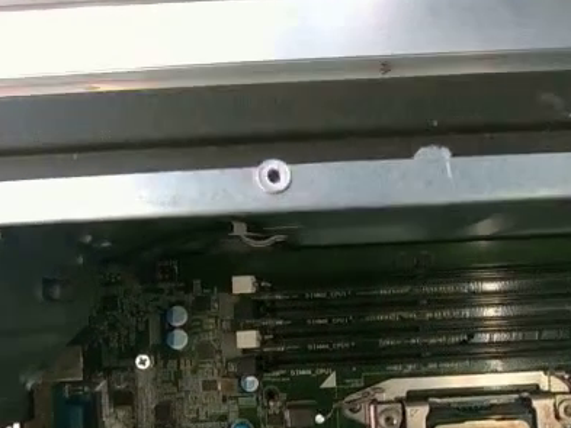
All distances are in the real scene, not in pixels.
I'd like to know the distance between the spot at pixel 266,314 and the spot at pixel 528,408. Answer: Measured point to point, the spot at pixel 266,314 and the spot at pixel 528,408 are 0.107 m apart.
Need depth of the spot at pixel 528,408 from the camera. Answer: The spot at pixel 528,408 appears at a camera distance of 0.221 m.
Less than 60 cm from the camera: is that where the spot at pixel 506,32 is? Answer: Yes
